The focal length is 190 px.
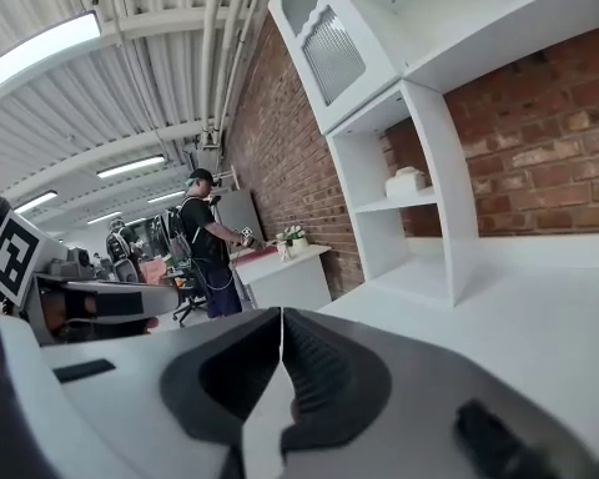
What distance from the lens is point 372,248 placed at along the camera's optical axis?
0.608m

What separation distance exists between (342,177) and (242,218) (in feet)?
6.685

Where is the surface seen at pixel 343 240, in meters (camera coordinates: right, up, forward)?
(0.277, -0.006, 1.176)

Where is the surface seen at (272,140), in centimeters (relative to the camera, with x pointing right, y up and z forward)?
(-22.8, 86.7, 149.6)

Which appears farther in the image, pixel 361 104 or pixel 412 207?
pixel 412 207

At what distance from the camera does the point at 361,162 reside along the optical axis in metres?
0.580

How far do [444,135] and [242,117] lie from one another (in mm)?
2249

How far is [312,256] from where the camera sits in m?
1.223

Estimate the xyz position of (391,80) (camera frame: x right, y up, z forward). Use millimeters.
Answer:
(197, 318, 289)

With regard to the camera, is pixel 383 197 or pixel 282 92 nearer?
pixel 383 197

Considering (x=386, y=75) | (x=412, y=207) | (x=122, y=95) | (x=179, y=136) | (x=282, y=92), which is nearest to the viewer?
(x=386, y=75)

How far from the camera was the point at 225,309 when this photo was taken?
4.929 feet

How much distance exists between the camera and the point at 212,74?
52.72 inches

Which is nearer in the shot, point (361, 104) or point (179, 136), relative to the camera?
point (361, 104)

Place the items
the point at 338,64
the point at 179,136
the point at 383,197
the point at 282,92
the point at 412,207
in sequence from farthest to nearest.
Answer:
the point at 179,136
the point at 282,92
the point at 412,207
the point at 383,197
the point at 338,64

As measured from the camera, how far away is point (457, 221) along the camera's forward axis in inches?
14.18

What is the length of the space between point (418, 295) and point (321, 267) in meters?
0.820

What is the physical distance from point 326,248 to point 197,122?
114.39 inches

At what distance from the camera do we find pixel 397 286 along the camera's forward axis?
0.531m

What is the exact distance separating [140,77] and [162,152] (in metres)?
1.791

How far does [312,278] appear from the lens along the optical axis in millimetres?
1233

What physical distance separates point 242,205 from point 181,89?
1755mm

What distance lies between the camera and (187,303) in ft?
7.797
